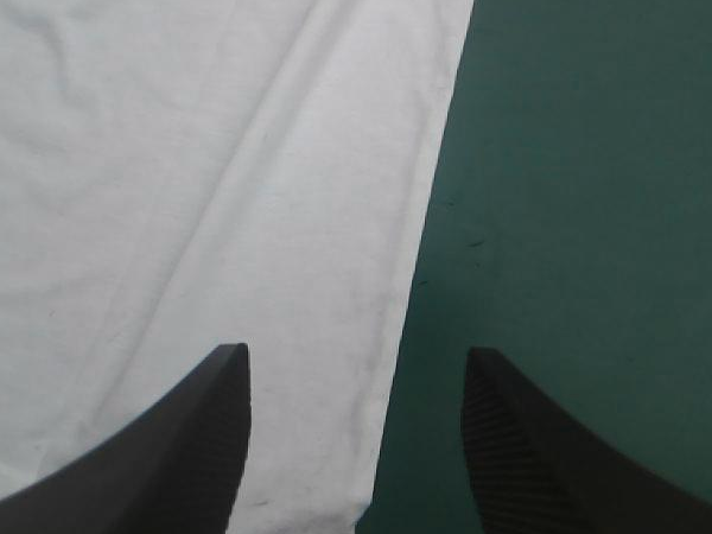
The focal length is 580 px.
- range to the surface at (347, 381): 29 cm
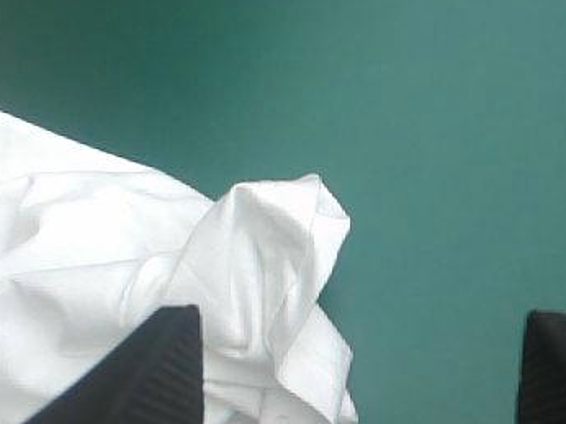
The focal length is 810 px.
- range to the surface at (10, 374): 38 cm
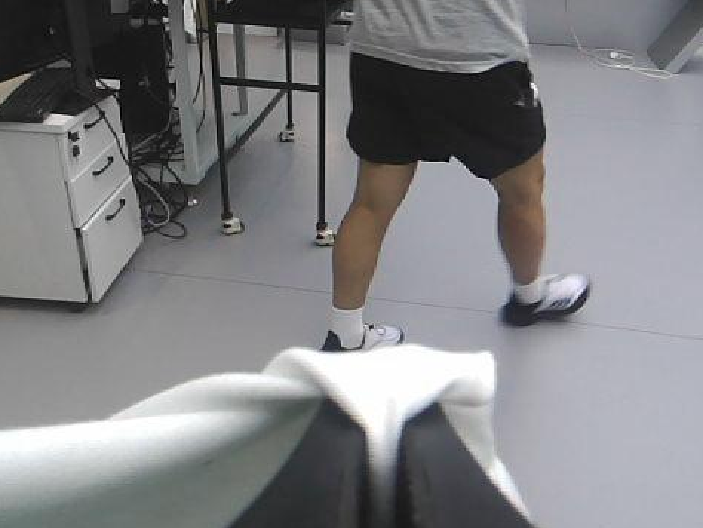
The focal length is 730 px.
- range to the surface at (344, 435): 10 cm
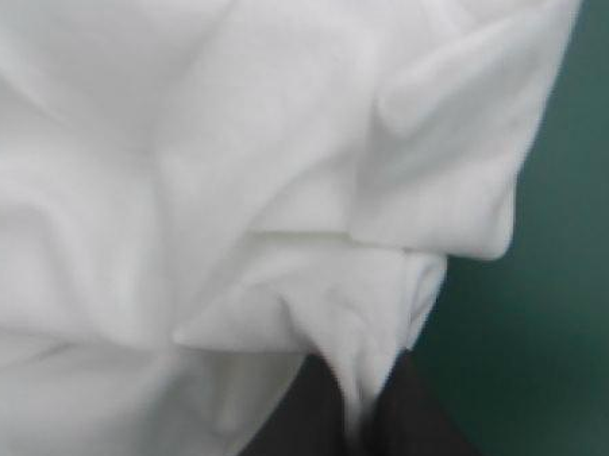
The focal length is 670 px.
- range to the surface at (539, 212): 16 cm
